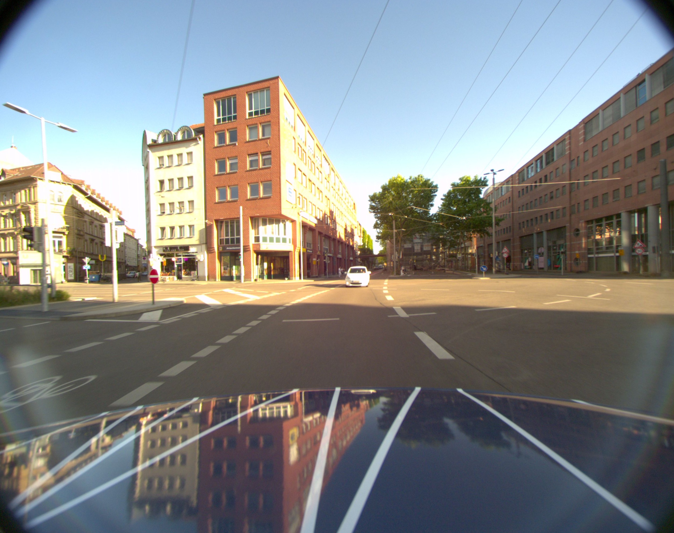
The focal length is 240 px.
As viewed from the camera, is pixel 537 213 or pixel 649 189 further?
pixel 537 213

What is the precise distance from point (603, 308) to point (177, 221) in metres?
37.4

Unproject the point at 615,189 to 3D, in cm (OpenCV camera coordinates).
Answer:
(3109, -889, 2652)

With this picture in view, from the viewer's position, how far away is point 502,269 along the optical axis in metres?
55.4

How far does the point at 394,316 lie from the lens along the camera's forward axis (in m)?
10.8

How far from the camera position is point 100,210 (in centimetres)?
4828

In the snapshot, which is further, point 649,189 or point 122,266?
point 122,266

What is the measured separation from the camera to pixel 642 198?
2370cm

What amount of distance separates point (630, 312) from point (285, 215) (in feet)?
84.0

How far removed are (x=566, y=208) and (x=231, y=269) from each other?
47005 millimetres

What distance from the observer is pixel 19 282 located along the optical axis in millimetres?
36201

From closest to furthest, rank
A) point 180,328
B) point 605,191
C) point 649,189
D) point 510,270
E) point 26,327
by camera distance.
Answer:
1. point 180,328
2. point 26,327
3. point 649,189
4. point 605,191
5. point 510,270

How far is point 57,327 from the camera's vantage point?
7.52 meters

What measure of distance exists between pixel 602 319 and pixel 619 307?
3841 mm

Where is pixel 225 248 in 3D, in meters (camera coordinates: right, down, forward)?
(-13.35, -2.40, 27.99)

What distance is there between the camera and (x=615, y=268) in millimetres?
27244

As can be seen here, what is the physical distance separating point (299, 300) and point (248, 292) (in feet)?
19.9

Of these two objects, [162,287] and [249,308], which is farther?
[162,287]

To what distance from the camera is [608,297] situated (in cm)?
1430

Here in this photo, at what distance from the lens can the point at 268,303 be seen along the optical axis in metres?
10.8

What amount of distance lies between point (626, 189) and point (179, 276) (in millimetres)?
51444

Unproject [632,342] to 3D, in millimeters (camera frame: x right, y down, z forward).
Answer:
(7801, 1944, 6272)

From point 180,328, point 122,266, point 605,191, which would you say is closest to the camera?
point 180,328
